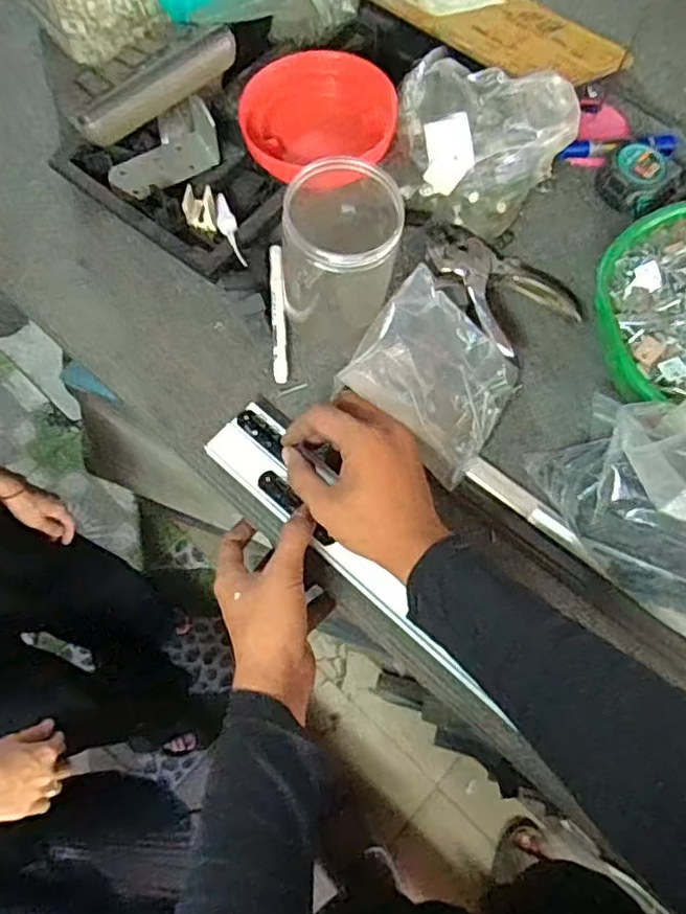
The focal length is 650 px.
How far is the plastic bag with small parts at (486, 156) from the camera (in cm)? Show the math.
Opposite edges: (399, 94), (578, 133)
Physical size ≈ 17.4 cm
Size in the image = sqrt((578 - 399)^2 + (133 - 94)^2) = 183 px
Distance from the camera = focal length * physical size / size in the image = 650 * 17.4 / 183 = 61.8 cm
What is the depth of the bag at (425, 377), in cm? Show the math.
Opposite edges: (372, 322), (494, 428)
Physical size ≈ 13.7 cm
Size in the image = sqrt((494 - 372)^2 + (428 - 322)^2) = 162 px
Distance from the camera = focal length * physical size / size in the image = 650 * 13.7 / 162 = 55.0 cm
